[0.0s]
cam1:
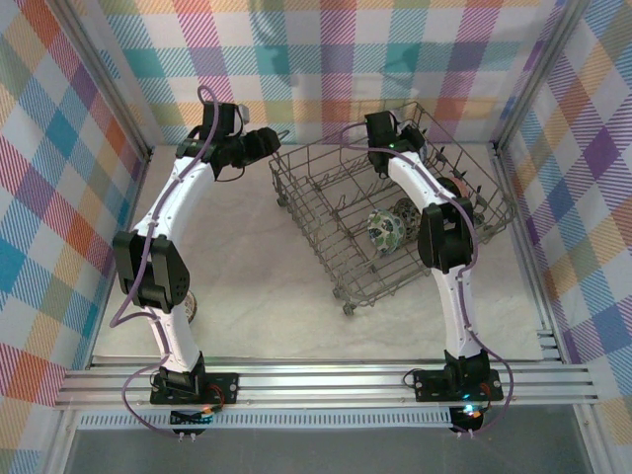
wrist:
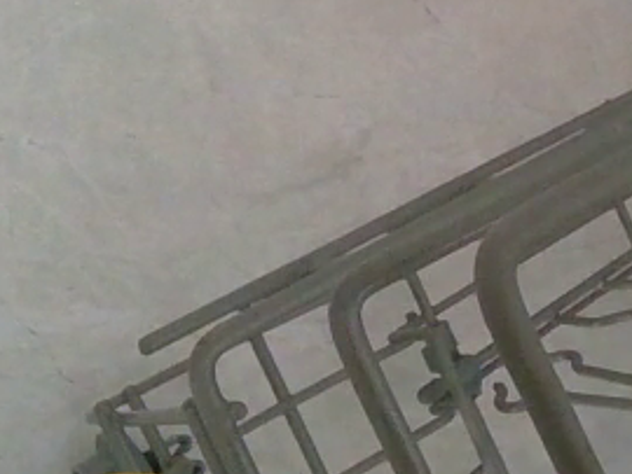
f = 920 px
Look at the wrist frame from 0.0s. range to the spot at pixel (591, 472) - 96 millimeters
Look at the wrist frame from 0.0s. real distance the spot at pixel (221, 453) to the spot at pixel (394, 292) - 202 millimeters
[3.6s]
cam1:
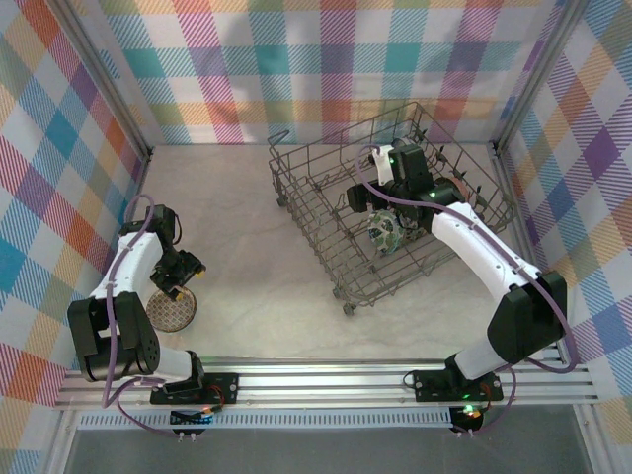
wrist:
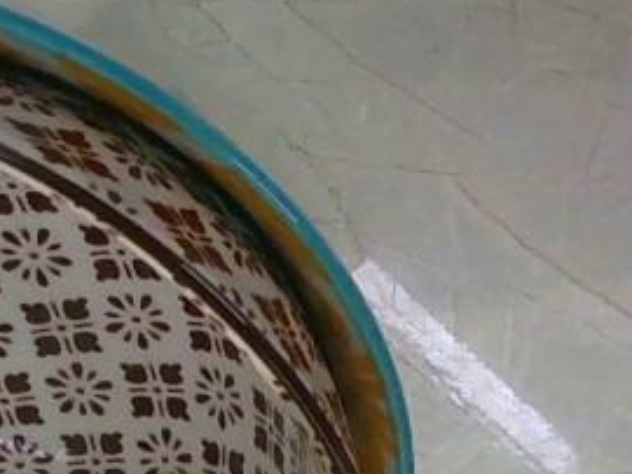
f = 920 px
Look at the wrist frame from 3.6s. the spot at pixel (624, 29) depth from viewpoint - 133 millimeters
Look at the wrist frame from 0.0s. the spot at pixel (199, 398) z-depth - 166 millimeters
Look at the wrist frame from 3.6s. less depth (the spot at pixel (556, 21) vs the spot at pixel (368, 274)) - the spot at pixel (556, 21)
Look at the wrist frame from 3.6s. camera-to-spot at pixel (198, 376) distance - 142 millimeters
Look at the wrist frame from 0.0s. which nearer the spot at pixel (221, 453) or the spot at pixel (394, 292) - the spot at pixel (221, 453)
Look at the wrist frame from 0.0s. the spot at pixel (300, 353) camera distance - 347 millimeters
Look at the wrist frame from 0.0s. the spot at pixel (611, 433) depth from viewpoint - 398 millimeters
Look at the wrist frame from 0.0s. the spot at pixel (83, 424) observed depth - 315 millimeters
